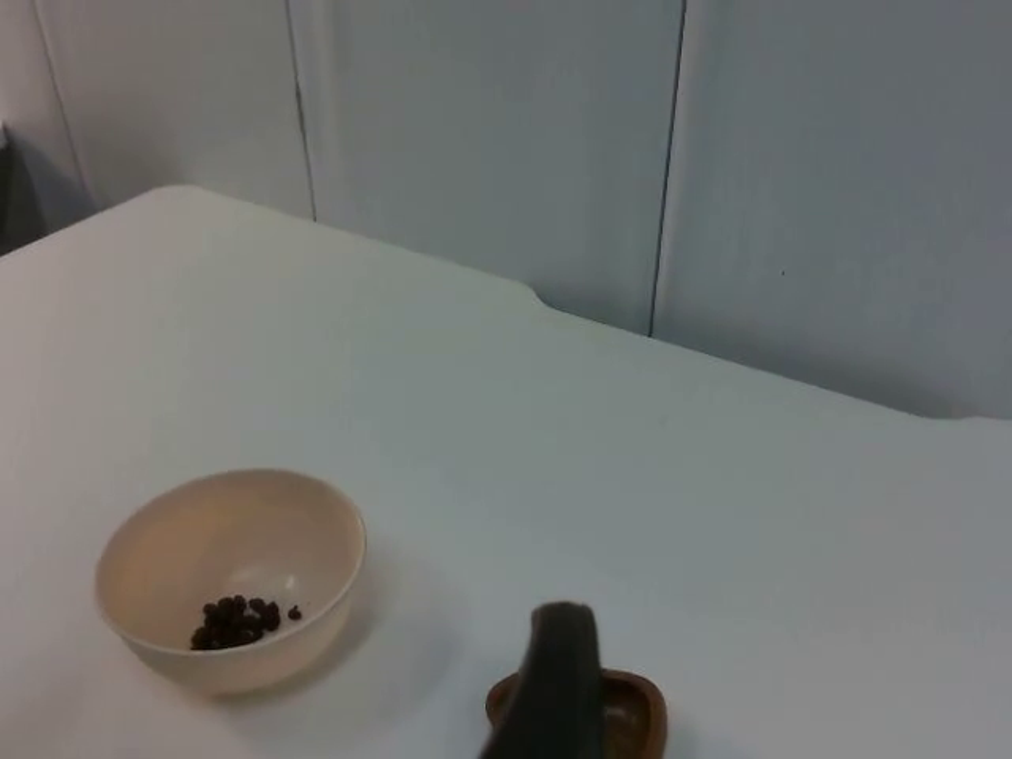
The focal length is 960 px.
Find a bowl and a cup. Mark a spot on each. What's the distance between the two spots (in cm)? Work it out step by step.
Bowl: at (233, 577), depth ≈ 59.9 cm
Cup: at (625, 713), depth ≈ 51.1 cm
Gap across the image ≈ 23.8 cm
Depth gap = 59.9 − 51.1 = 8.8 cm
Distance = √(gap across the image² + depth gap²) = √(23.8² + 8.8²) = 25.4 cm
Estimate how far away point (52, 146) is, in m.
1.225
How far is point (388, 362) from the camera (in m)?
0.819
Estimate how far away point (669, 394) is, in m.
0.783
